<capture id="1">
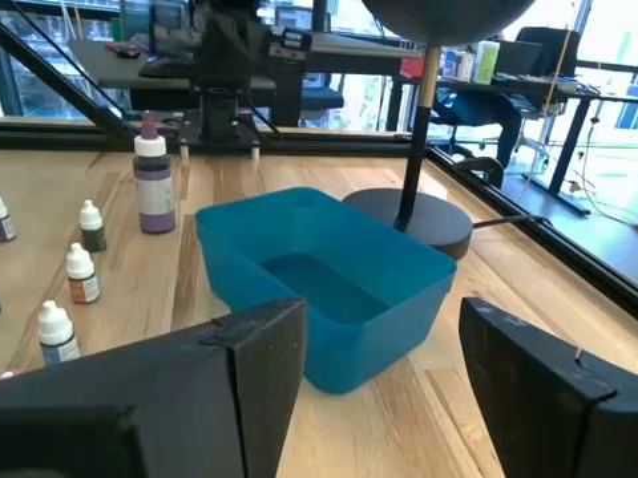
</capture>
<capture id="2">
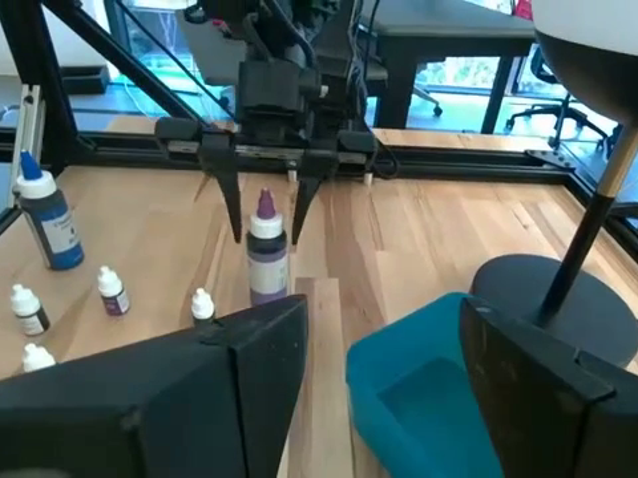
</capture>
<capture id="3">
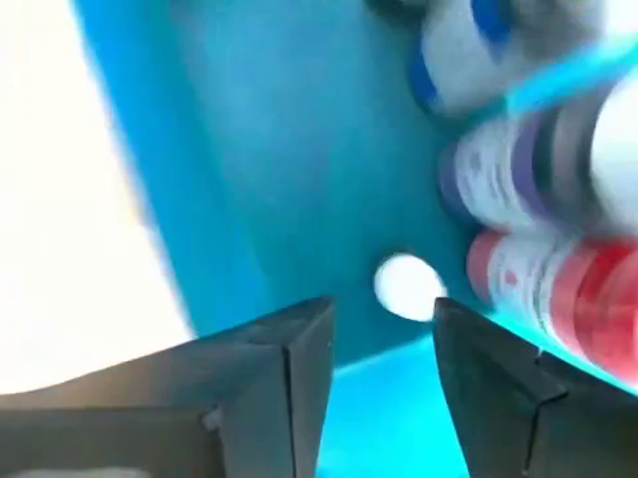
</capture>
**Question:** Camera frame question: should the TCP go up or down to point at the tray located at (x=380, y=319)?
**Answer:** down

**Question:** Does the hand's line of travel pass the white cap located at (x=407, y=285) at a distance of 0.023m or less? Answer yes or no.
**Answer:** yes

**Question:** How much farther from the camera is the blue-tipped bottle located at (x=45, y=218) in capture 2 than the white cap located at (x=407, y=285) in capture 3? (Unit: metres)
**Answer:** 0.245m

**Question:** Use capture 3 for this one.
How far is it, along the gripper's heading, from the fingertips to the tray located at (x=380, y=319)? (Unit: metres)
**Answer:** 0.039m

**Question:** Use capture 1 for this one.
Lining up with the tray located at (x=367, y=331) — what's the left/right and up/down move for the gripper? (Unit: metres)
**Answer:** 0.000m to the left / 0.077m down

